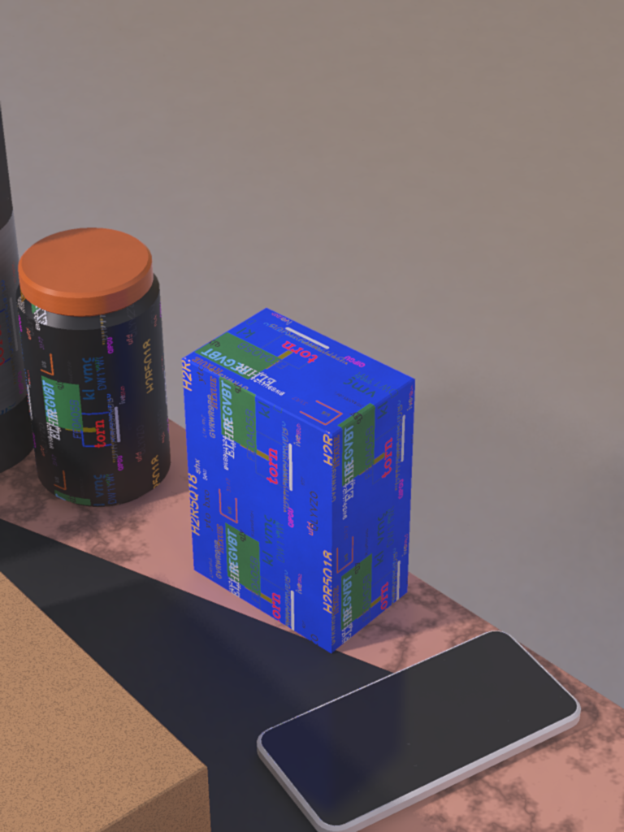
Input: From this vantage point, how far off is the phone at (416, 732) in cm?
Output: 86.3 cm
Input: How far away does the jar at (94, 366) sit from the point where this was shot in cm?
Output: 95.4 cm
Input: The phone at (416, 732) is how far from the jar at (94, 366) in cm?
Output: 26.4 cm
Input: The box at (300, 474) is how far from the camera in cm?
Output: 86.6 cm
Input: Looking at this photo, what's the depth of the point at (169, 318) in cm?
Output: 278.8 cm
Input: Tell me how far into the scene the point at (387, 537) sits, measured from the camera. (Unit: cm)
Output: 91.6 cm
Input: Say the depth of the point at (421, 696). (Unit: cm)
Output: 88.2 cm
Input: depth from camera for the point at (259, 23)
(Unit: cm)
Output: 370.5 cm
